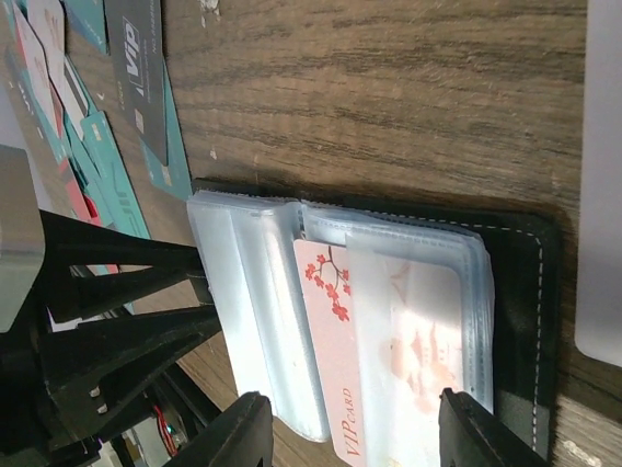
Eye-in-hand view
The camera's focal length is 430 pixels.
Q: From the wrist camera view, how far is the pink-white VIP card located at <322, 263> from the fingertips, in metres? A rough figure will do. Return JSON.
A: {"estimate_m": 0.04}
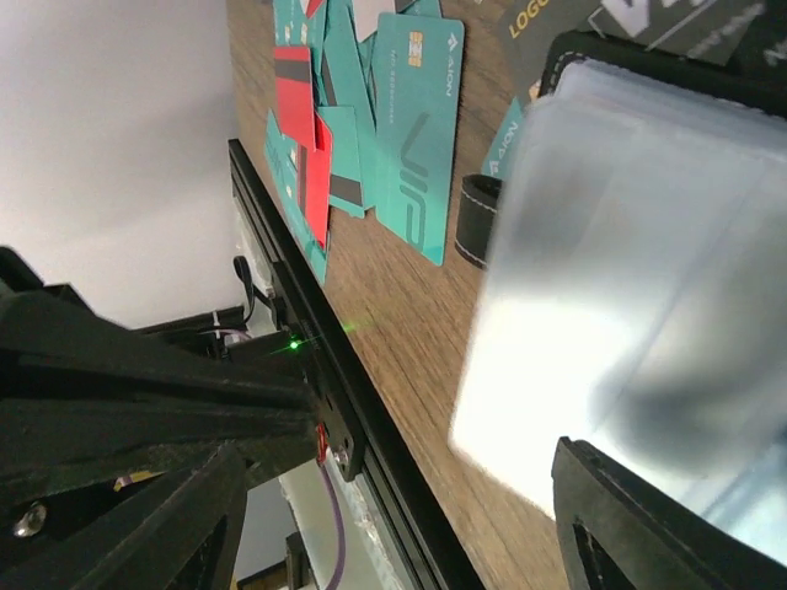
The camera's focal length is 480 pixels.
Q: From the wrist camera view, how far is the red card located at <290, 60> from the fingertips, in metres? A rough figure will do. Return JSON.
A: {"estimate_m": 0.26}
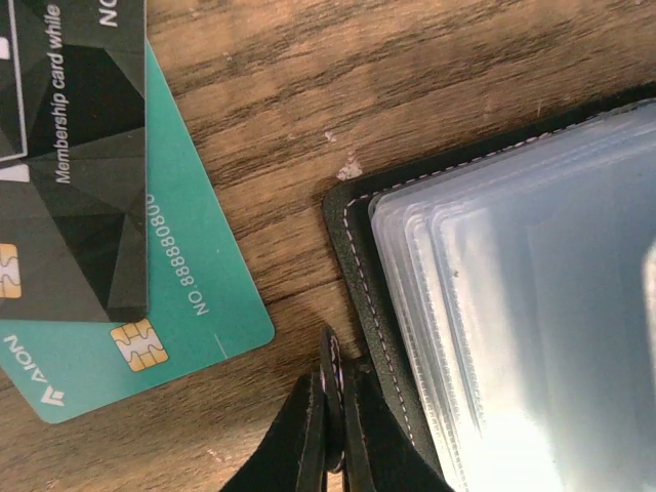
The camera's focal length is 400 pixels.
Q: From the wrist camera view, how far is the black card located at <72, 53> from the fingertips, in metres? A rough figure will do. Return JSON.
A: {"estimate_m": 0.09}
